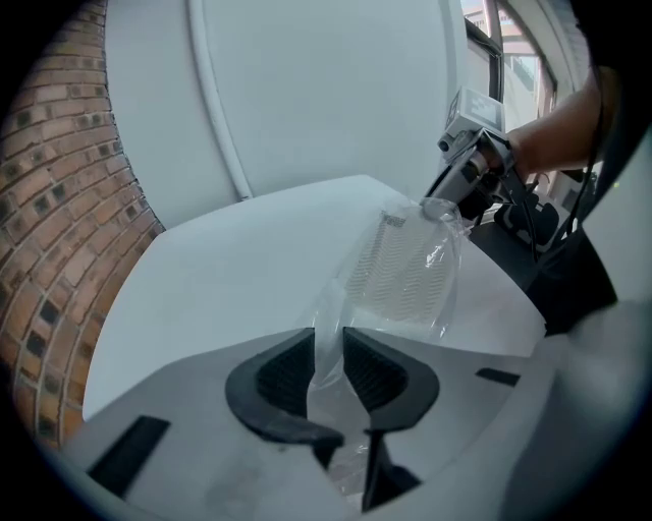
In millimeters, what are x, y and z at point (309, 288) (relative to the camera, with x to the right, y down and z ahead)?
(-22, 37, 182)

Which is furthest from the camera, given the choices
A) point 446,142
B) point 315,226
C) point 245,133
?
point 245,133

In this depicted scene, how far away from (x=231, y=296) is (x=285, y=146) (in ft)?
1.615

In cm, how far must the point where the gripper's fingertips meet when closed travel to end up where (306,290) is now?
7.9

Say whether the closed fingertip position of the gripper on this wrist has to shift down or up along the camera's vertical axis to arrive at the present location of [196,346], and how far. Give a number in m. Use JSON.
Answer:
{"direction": "down", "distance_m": 0.052}

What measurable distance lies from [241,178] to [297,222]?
0.333 meters

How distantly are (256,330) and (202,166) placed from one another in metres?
0.566

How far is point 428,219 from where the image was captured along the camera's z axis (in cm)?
17.4

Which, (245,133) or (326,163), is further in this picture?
(326,163)

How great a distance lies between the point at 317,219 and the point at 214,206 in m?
0.459

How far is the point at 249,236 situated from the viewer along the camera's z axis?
28.6 cm

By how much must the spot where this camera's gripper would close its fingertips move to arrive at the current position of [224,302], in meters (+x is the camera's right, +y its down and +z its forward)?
(-0.143, 0.006, 0.067)

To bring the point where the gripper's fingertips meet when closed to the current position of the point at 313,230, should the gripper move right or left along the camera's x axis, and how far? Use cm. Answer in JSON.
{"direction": "left", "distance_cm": 3.3}

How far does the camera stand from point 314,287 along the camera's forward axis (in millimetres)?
183

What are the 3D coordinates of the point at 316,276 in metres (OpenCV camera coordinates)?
(-0.014, 0.024, 0.196)

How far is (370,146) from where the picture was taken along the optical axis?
0.493 m

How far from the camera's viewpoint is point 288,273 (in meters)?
0.204

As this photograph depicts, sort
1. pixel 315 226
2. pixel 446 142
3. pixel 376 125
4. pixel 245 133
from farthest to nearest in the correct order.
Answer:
pixel 376 125, pixel 245 133, pixel 315 226, pixel 446 142

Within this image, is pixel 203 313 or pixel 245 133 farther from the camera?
pixel 245 133

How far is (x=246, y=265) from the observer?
0.740ft

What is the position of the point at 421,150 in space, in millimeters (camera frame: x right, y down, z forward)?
(412, -474, 531)

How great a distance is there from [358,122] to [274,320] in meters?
0.626

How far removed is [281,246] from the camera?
250mm

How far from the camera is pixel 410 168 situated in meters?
0.583

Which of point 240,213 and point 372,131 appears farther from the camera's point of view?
point 372,131

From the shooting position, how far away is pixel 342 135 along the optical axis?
451 mm

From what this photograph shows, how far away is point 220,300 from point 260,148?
486mm
